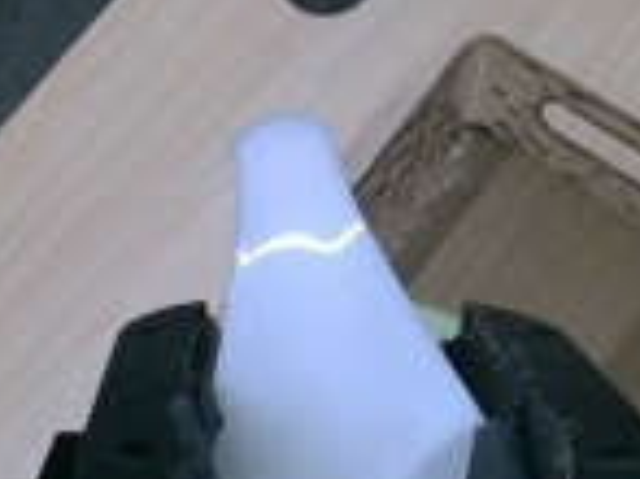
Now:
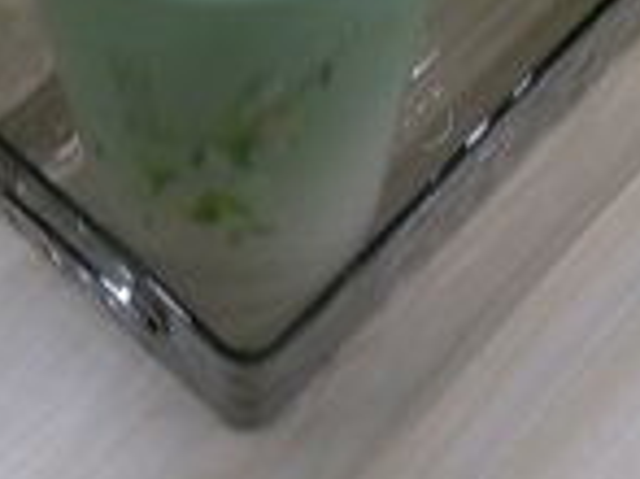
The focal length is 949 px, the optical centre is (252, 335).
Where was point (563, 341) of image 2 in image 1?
out of view
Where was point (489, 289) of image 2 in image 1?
out of view
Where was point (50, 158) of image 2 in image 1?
out of view
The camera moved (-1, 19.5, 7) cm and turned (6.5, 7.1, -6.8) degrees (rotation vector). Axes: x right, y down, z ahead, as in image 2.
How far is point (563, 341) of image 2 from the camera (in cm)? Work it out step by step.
Match in image 1: out of view, so can't triangulate
Depth ~ 31.5 cm
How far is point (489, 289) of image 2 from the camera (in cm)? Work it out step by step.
Match in image 1: out of view, so can't triangulate
Depth ~ 32.1 cm
